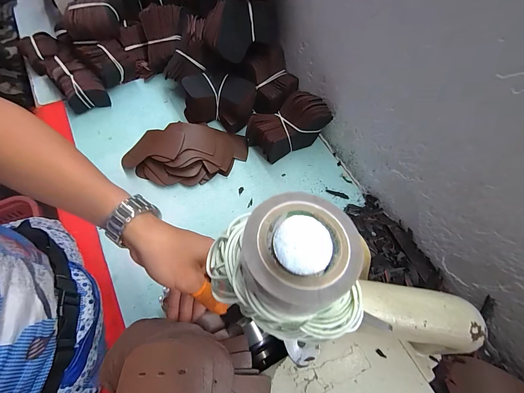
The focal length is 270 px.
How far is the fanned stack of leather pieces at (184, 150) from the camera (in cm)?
55.4
